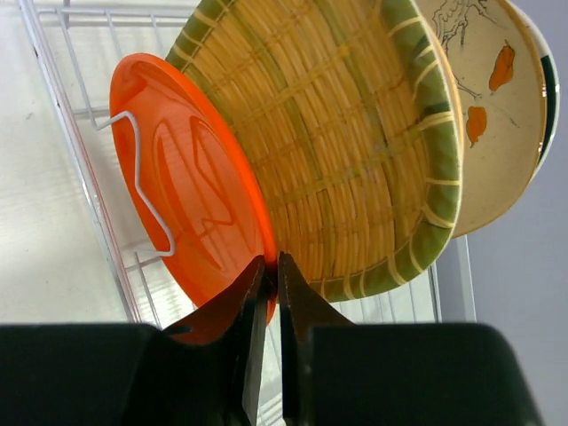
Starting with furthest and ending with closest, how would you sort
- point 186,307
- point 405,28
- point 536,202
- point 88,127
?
point 536,202 > point 186,307 > point 88,127 > point 405,28

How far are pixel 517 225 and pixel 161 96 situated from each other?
1.537 feet

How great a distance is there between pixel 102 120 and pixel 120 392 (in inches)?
10.48

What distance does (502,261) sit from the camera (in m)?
0.487

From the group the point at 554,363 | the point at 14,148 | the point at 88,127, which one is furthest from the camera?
the point at 554,363

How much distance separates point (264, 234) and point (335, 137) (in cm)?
6.4

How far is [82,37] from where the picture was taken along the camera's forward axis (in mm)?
244

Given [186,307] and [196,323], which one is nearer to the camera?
[196,323]

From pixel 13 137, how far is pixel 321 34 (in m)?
0.204

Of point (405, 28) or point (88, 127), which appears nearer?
point (405, 28)

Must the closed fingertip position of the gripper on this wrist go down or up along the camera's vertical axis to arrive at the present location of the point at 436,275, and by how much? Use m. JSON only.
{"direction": "down", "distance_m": 0.076}

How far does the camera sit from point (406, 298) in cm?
49.0

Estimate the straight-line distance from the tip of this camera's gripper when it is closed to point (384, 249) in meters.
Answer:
0.049

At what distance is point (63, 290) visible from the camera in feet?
0.792

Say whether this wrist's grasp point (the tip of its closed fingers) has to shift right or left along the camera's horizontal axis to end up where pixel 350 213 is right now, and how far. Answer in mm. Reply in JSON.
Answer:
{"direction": "right", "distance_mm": 36}

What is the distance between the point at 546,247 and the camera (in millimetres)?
440

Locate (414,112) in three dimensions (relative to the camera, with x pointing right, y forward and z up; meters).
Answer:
(0.049, 0.132, 0.039)

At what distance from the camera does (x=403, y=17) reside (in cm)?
12.5

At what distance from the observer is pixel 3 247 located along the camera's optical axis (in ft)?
0.723

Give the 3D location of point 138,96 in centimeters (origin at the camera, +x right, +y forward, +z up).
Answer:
(-8.0, 19.0, 6.5)

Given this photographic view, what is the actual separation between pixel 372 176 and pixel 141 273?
201mm

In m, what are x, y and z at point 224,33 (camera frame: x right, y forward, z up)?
(-0.033, 0.191, 0.100)

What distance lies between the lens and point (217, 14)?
0.618 feet

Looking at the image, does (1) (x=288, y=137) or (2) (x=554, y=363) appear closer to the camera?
(1) (x=288, y=137)

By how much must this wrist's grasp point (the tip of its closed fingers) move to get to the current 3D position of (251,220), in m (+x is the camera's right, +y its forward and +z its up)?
(-0.012, 0.028, 0.017)

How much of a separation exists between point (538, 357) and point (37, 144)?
0.632m

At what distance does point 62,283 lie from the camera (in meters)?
0.241
